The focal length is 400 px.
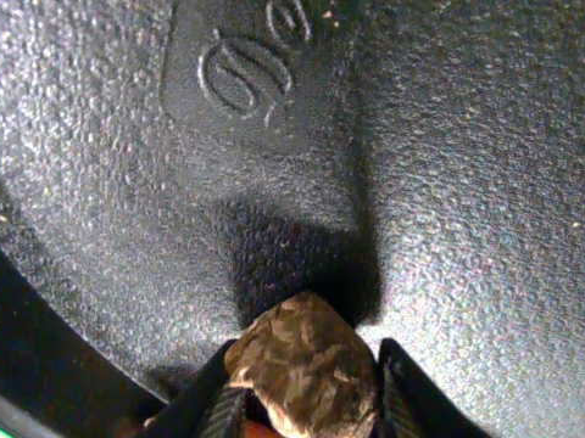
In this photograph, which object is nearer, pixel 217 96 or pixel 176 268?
pixel 217 96

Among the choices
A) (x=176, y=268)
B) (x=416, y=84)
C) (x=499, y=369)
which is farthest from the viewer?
(x=499, y=369)

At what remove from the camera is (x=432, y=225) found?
0.081 metres

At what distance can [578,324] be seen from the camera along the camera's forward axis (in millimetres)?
98

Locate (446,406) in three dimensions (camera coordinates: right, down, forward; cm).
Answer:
(2.5, 3.0, 6.1)

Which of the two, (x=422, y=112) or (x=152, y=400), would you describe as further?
(x=152, y=400)

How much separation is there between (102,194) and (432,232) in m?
0.066

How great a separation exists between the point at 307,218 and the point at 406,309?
3.6cm

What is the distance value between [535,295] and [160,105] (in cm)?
9.3

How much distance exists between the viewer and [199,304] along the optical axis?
3.76 inches

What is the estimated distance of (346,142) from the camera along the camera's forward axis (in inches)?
2.79

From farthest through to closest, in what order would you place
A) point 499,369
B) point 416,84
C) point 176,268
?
point 499,369
point 176,268
point 416,84

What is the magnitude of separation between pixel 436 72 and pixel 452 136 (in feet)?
0.041

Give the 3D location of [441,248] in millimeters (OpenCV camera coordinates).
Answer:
(33, 6, 84)

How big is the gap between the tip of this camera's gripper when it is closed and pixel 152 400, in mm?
53

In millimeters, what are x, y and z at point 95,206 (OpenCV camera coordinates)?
(-39, -3, 80)

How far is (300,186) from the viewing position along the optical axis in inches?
3.01

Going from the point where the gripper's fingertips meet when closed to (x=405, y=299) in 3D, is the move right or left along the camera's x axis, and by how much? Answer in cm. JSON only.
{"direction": "right", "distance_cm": 2.2}

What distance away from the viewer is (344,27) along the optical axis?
60 mm

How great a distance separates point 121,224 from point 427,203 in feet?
0.203

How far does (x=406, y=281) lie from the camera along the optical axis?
0.090 m

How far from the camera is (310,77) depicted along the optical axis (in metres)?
0.064

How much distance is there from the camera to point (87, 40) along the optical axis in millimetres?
62

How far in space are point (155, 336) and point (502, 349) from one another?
3.63 inches

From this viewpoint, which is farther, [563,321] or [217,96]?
[563,321]

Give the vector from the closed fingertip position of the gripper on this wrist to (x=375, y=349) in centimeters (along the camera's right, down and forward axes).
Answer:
(1.7, 0.1, 0.8)

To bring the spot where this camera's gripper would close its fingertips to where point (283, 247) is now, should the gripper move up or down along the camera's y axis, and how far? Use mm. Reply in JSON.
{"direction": "up", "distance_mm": 28}
